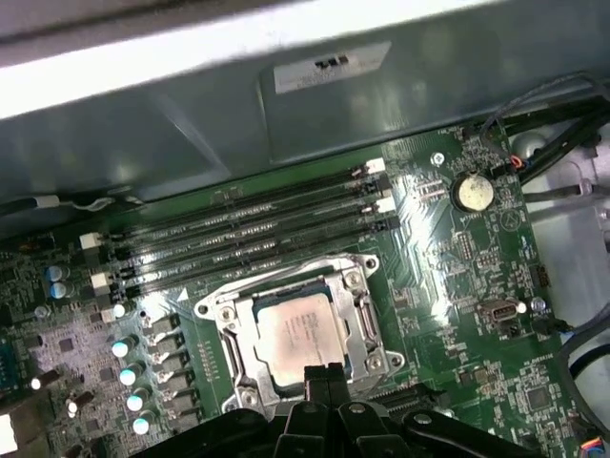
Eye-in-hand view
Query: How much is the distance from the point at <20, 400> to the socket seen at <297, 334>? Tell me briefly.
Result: My estimate is 14.1cm.
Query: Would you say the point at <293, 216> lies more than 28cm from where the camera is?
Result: no
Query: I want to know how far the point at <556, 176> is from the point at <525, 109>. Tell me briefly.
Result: I'd say 4.7cm.
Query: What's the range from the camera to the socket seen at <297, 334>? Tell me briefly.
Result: I'd estimate 19.8cm.
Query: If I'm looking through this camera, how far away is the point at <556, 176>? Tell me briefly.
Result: Its depth is about 23.4cm.
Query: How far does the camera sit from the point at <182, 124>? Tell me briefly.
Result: I'd say 11.2cm.
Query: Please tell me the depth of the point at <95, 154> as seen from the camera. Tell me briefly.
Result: Roughly 12.2cm from the viewpoint.
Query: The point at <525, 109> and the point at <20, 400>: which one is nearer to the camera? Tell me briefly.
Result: The point at <20, 400> is nearer.
